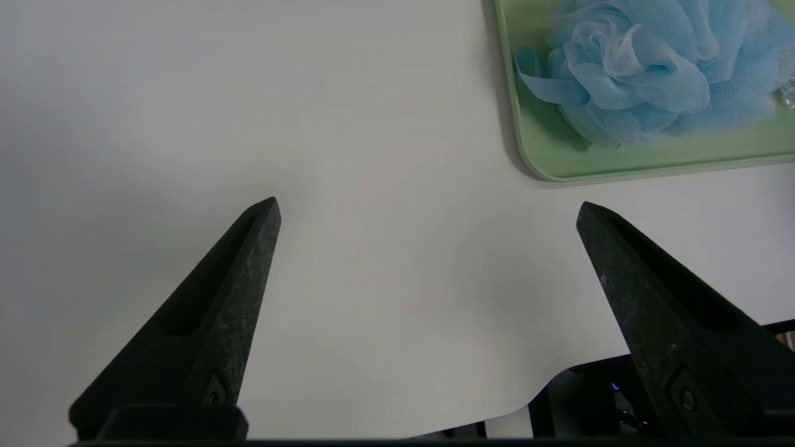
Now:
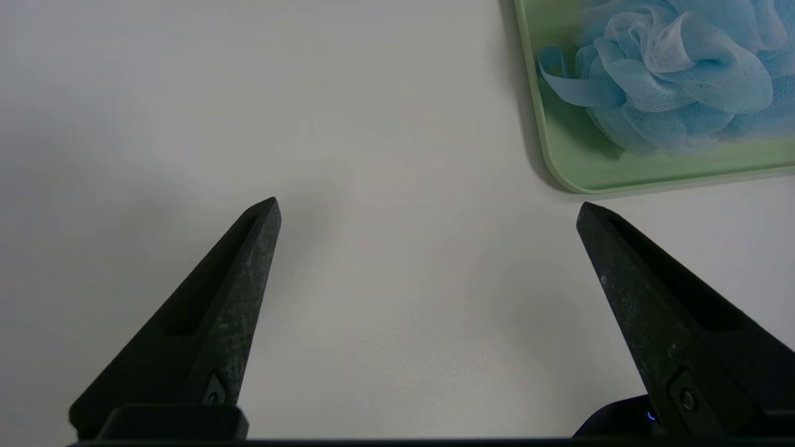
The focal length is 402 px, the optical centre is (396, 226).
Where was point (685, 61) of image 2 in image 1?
[637, 66]
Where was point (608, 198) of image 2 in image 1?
[577, 186]
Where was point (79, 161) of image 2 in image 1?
[98, 146]
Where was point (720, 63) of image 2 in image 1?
[667, 69]
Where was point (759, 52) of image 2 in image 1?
[697, 61]
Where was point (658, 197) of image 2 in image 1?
[621, 186]
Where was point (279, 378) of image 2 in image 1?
[280, 342]
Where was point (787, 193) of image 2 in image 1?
[736, 184]
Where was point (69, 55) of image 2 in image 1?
[87, 49]
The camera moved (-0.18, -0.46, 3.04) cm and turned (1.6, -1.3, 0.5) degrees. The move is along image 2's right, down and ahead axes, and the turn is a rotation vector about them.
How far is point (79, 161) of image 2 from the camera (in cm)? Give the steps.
Same point in image 1: (98, 146)
Lens distortion: small
With the camera's turn undone = (98, 146) rotated by (-1.6, 1.3, -0.5) degrees = (113, 161)
Shift in x = 113 - 79 = 34 px
Pixels from centre = 113 - 396 = -283 px
Depth = (focal length · move right - pixels from centre · move ahead) / shift = (402 · (-0.18) - (-283) · 3.04) / 34 = (-72.36 - (-860.32)) / 34 = 787.96 / 34 = 23.2 cm
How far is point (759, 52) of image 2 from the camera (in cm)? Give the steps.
Same point in image 1: (697, 61)
Lens distortion: small
With the camera's turn undone = (697, 61) rotated by (-1.6, 1.3, -0.5) degrees = (707, 69)
Shift in x = 707 - 759 = -52 px
Pixels from centre = 707 - 396 = 311 px
Depth = (focal length · move right - pixels from centre · move ahead) / shift = (402 · (-0.18) - 311 · 3.04) / (-52) = (-72.36 - 945.44) / (-52) = -1017.8 / (-52) = 19.6 cm
